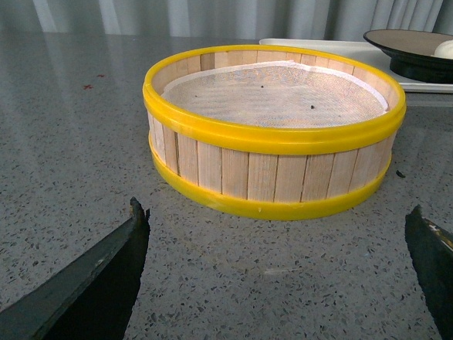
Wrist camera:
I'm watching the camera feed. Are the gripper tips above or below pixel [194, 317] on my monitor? above
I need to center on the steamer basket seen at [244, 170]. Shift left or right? left
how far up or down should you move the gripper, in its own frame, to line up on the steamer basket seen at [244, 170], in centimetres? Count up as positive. -3.3
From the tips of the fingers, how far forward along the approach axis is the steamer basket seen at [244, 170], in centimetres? 8.7
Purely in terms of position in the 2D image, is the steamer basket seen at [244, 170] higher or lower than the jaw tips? higher
